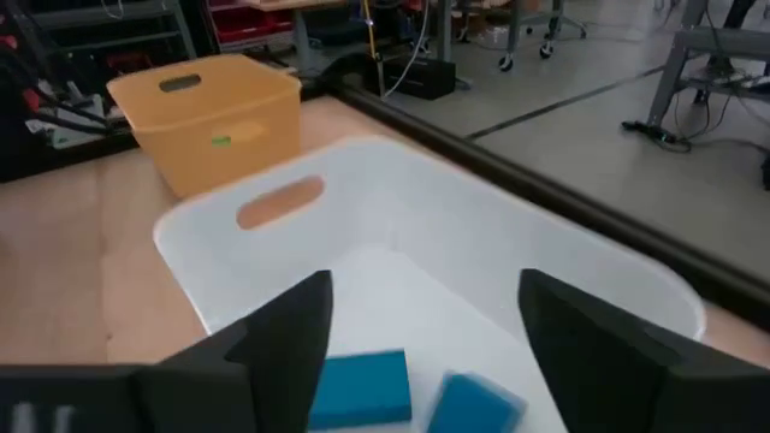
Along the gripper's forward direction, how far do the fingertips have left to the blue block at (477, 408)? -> That'd be 3.5 centimeters.
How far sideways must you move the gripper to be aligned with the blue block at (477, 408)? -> Something like 2.9 centimeters to the right.
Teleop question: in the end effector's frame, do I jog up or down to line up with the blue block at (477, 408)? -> It's down.
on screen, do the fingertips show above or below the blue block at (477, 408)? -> In the photo, the fingertips are above the blue block at (477, 408).
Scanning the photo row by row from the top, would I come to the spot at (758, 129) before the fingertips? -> Yes.
